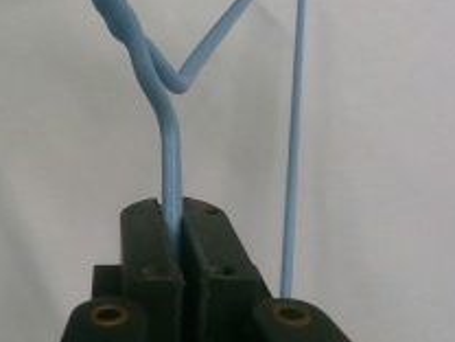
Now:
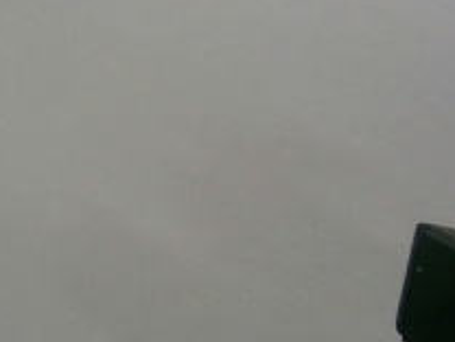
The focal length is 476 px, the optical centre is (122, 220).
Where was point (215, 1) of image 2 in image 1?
[297, 204]
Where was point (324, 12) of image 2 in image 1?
[424, 290]
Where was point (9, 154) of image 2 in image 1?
out of view
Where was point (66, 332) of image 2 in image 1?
out of view
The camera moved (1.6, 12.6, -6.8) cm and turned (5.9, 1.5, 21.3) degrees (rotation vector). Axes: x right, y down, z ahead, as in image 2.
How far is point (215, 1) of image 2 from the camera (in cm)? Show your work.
Match in image 1: (297, 204)
Lens distortion: small
Corrected for the turn = (297, 204) rotated by (-5.9, -1.5, -21.3) degrees = (274, 192)
Shift in y = 192 - 1 = 191 px
Pixels from centre = 192 - 220 = -28 px
Depth = (focal length * move down - pixels from centre * move ahead) / shift = (476 * 12.6 - (-28) * (-6.8)) / 191 = (5997.6 - 190.4) / 191 = 5807.2 / 191 = 30.4 cm
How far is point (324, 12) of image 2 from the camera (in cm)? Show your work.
Match in image 1: (424, 290)
Lens distortion: small
Corrected for the turn = (424, 290) rotated by (-5.9, -1.5, -21.3) degrees = (423, 226)
Shift in y = 226 - 12 = 214 px
Pixels from centre = 226 - 220 = 6 px
Depth = (focal length * move down - pixels from centre * move ahead) / shift = (476 * 12.6 - 6 * (-6.8)) / 214 = (5997.6 - (-40.8)) / 214 = 6038.4 / 214 = 28.2 cm
